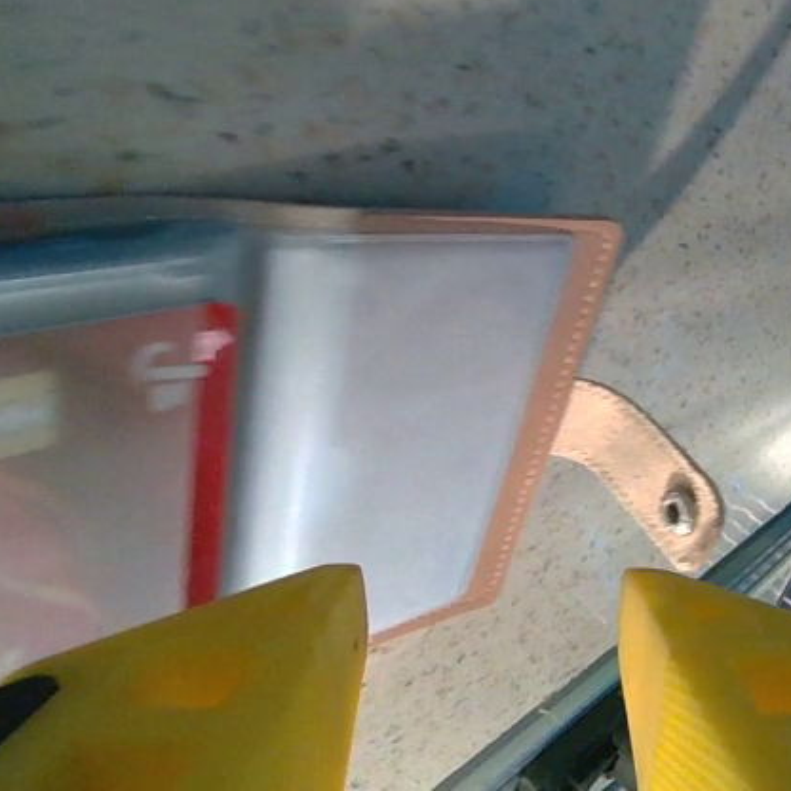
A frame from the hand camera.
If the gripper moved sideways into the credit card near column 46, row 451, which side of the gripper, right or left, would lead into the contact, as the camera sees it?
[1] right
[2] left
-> 2
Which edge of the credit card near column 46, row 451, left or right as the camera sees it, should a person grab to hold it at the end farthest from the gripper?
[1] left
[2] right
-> 1
